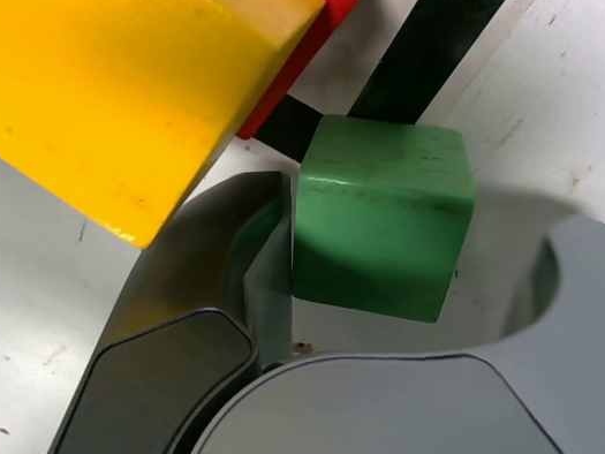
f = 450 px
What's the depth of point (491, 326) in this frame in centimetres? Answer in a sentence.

It's roughly 16.8cm from the lens.

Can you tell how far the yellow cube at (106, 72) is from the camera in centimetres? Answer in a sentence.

I'd say 5.5cm.

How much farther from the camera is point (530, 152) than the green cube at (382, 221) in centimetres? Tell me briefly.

About 3.2cm.

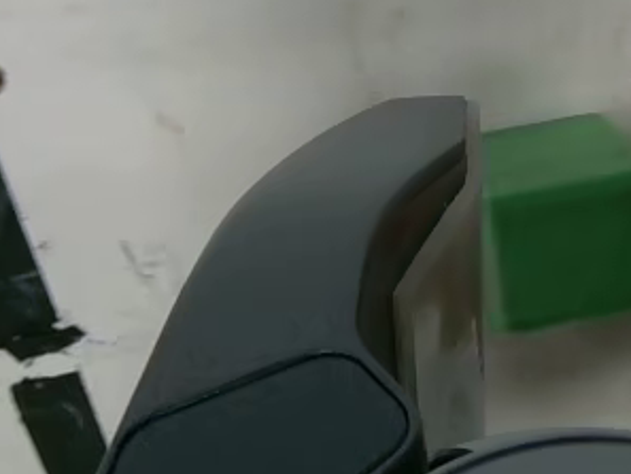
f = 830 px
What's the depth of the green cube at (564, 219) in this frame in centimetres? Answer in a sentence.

It's roughly 18.9cm from the lens.

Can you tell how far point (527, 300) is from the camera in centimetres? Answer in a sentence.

I'd say 19.8cm.

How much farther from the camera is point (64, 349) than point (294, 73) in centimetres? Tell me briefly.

About 3.3cm.

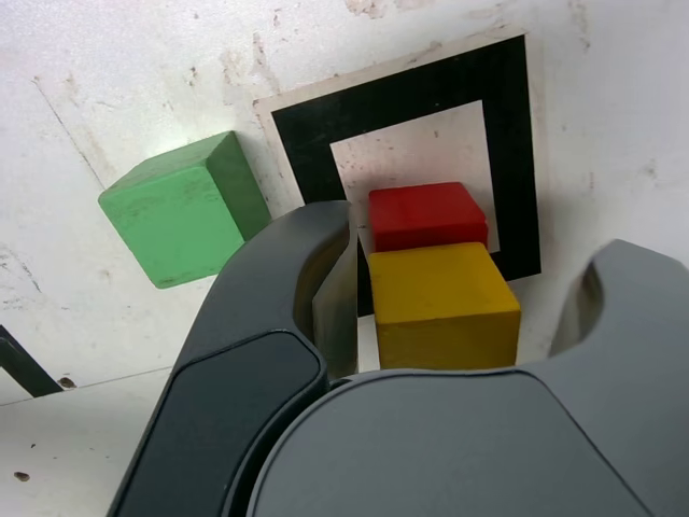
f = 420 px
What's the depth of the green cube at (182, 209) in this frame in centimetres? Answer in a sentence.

It's roughly 14.1cm from the lens.

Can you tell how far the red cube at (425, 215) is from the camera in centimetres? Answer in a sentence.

I'd say 15.3cm.

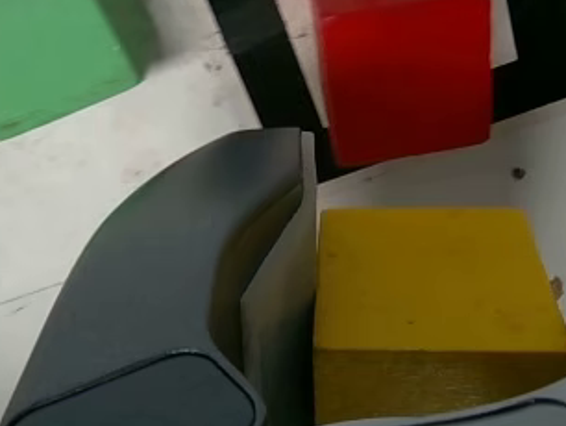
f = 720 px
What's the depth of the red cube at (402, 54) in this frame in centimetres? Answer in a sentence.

It's roughly 17.1cm from the lens.

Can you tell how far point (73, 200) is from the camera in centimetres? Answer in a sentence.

I'd say 23.2cm.

